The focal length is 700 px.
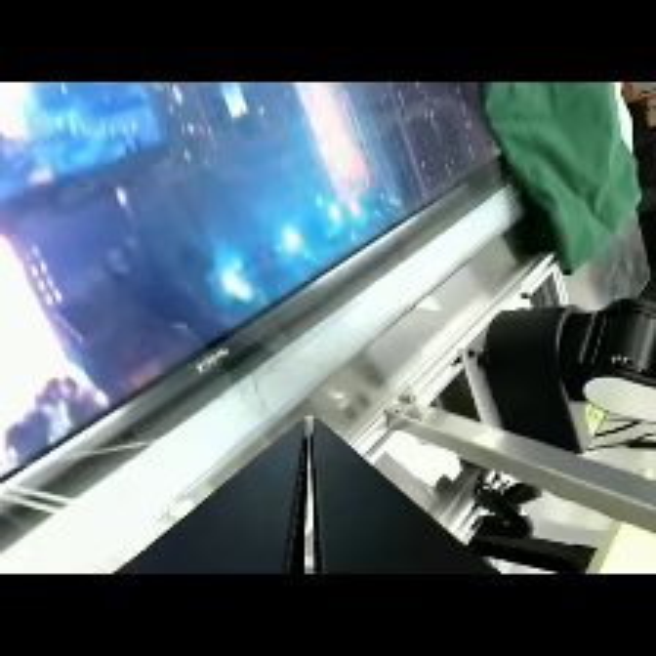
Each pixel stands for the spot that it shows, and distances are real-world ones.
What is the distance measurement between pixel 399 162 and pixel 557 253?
0.899 ft

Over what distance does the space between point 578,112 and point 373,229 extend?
1.130 ft

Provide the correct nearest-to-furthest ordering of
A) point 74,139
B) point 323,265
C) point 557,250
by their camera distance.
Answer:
point 74,139 < point 323,265 < point 557,250

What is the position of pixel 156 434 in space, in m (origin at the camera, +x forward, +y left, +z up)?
(0.427, 0.091, -0.058)

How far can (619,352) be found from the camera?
0.590m

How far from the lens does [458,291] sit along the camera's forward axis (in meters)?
0.688

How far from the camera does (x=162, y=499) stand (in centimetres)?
41.5

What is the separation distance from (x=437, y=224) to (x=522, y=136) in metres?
0.176

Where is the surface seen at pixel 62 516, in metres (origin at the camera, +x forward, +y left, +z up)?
(0.369, 0.127, -0.093)

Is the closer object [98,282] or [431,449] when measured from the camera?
[98,282]

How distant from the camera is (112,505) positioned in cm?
39.0

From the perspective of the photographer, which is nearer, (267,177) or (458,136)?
(267,177)

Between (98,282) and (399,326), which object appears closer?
(98,282)

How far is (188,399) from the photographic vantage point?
0.453 m

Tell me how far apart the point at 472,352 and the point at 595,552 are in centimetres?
37.4

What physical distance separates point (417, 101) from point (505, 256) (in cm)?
20.4

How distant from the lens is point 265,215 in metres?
0.512

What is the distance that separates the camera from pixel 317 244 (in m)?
0.552

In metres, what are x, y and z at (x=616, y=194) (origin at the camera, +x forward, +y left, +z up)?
(0.846, -0.373, 0.174)

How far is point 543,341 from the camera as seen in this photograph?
2.060 feet

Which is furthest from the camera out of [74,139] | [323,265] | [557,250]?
[557,250]

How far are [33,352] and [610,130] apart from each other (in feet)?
2.274

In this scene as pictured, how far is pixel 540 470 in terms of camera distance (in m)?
0.426
